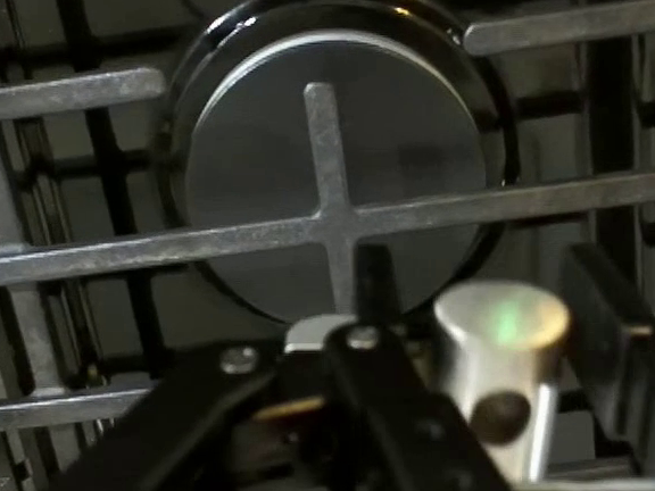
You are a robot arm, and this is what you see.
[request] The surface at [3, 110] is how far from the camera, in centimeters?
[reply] Approximately 24.3cm
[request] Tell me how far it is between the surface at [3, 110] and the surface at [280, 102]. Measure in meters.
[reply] Approximately 0.088m
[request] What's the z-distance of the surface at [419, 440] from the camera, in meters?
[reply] Approximately 0.096m
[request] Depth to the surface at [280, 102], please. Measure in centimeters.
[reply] Approximately 28.0cm
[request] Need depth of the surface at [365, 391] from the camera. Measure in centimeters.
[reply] Approximately 10.8cm
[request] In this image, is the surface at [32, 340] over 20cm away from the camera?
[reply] Yes
